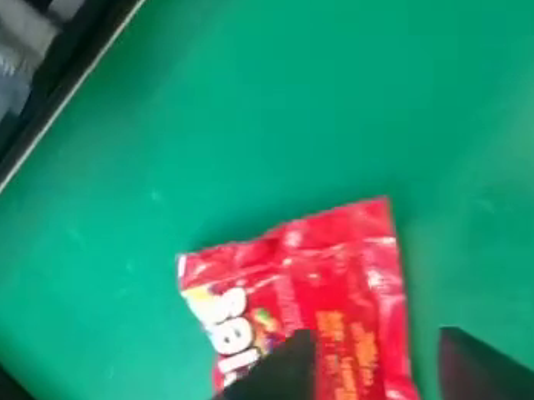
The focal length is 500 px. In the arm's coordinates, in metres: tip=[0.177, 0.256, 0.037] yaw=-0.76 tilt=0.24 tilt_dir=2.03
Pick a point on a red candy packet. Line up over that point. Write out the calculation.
Red candy packet: pixel (309, 278)
Going straight down, the gripper lands at: (398, 308)
Error right in the image ≈ -0.025 m
Error up in the image ≈ 0.008 m
Image right, in the arm's axes = (cos(yaw), sin(yaw)) = (cos(-0.76), sin(-0.76)) = (0.725, -0.689)
Image up, in the arm's axes = (-sin(yaw), cos(yaw)) = (0.689, 0.725)
Move = error right × image right + error up × image up = -0.025 × (0.725, -0.689) + 0.008 × (0.689, 0.725) = (-0.013, 0.023) m
Target = tip + move = (0.177, 0.256) + (-0.013, 0.023) = (0.164, 0.279) m
Distance to move = √((-0.013)² + 0.023²) = 0.026 m
Lined up already (within 0.02 m)? 0.026 ≥ 0.02, so no
